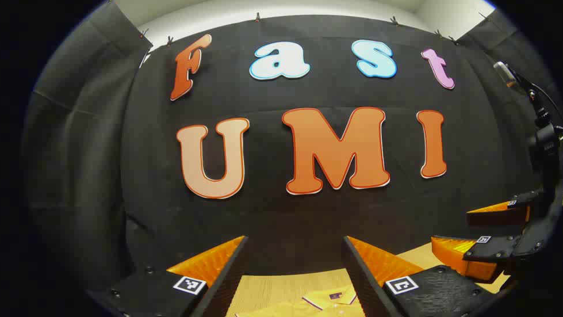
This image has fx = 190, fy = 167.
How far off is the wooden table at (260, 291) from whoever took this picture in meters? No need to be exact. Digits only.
0.49
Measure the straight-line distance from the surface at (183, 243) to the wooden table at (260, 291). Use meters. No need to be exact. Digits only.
0.38
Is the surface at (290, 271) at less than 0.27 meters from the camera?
no
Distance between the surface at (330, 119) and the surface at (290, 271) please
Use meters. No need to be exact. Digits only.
0.67
